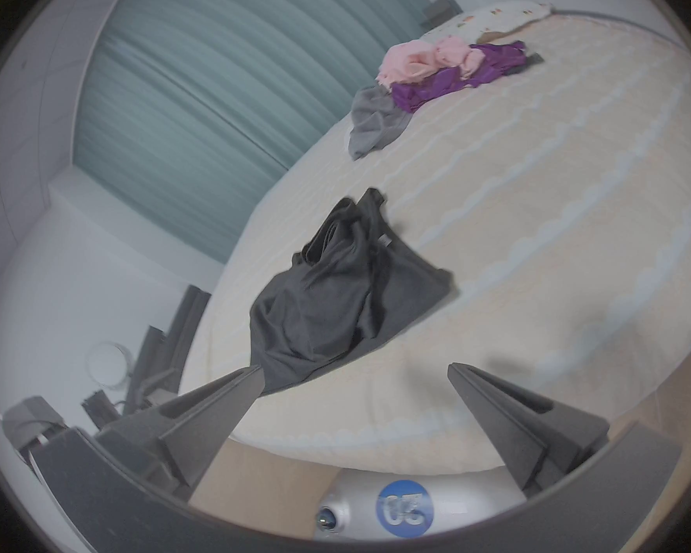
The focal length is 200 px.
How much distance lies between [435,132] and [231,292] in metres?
0.733

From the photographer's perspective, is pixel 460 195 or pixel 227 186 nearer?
pixel 460 195

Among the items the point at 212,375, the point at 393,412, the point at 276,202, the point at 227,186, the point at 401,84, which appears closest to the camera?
the point at 393,412

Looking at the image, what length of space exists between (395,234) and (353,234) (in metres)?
0.060

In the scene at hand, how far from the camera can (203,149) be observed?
4.387 ft

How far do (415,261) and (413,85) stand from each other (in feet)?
1.472

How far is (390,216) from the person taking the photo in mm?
250

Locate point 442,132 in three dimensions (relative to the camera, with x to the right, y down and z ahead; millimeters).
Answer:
(152, -224, 255)

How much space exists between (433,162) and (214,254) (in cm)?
272.6

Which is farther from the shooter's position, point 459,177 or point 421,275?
point 459,177

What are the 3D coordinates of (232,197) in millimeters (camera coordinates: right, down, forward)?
(-1103, -751, 1734)

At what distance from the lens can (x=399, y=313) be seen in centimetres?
16.1

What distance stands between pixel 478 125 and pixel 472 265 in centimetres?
22.5

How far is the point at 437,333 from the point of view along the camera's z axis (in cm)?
14.3

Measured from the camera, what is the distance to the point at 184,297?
1.975 meters

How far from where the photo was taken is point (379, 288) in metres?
0.187

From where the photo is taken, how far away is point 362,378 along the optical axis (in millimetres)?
169

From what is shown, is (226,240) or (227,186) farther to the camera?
(226,240)

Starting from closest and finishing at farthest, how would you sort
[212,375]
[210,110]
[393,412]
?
[393,412]
[212,375]
[210,110]

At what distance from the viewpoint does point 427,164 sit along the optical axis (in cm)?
24.5

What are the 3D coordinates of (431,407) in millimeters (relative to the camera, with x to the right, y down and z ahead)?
(59, 92, 120)

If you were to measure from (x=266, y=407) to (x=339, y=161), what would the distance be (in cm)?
58.0

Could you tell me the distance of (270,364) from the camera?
0.256 metres
